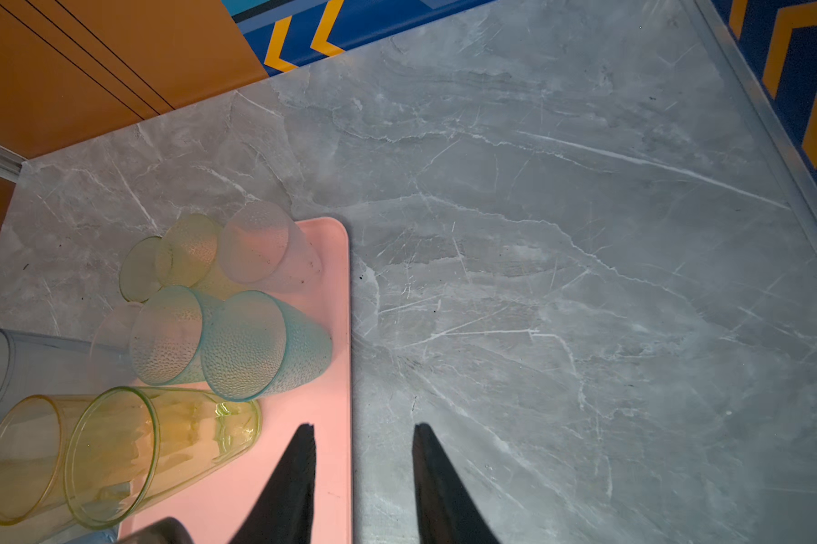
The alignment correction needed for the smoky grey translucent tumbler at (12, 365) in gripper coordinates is 323 millimetres left and 110 millimetres down.
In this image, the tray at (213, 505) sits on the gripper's left.
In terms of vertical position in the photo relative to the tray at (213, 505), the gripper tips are further up.
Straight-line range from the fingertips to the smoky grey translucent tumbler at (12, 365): 370 millimetres.
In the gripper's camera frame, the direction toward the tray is down.
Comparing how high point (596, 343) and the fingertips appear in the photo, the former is higher.
